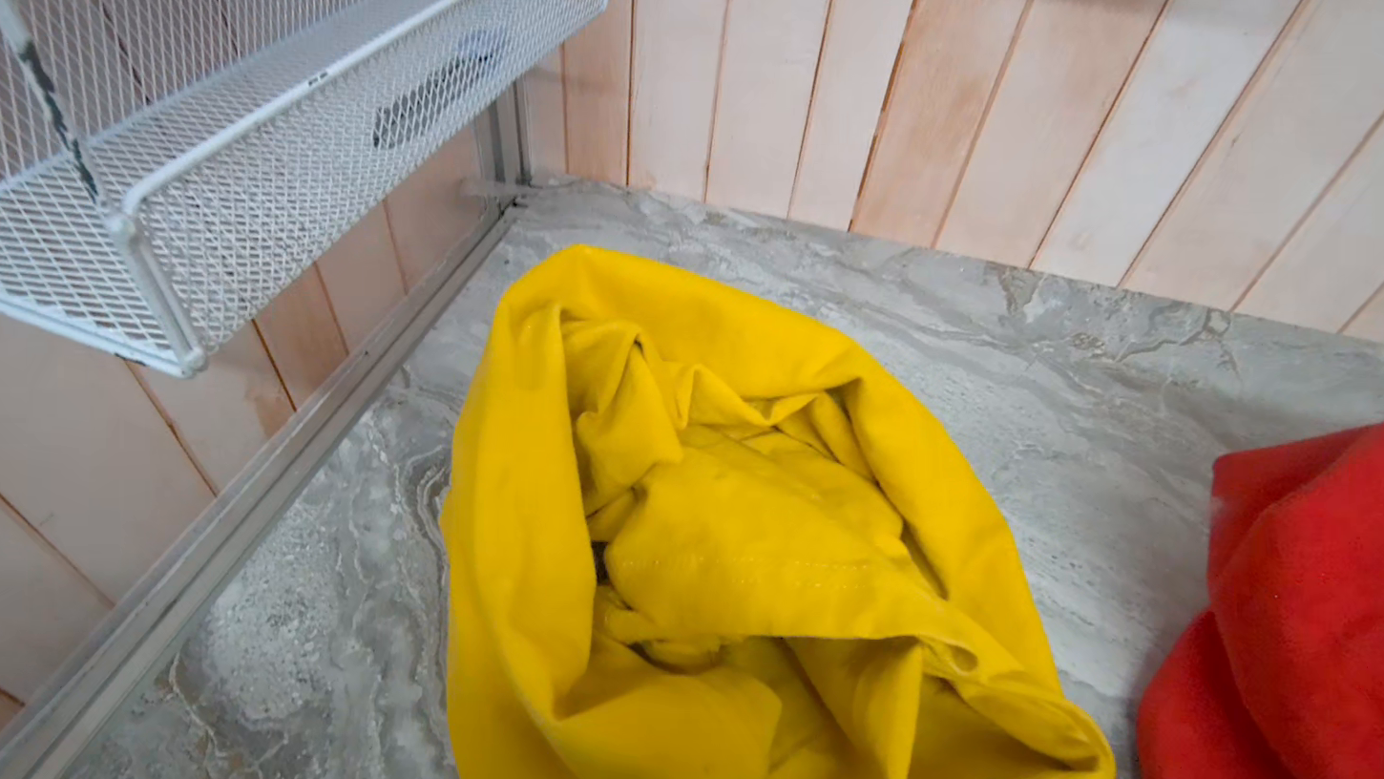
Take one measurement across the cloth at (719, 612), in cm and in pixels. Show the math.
Real span ~ 19.4 cm
Edge pixels: (452, 736), (984, 491)
Span in pixels = sqrt((984 - 452)**2 + (736 - 491)**2) = 586 px
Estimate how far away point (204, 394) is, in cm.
33.9
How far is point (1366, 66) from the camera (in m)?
0.365
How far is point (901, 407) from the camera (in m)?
0.223
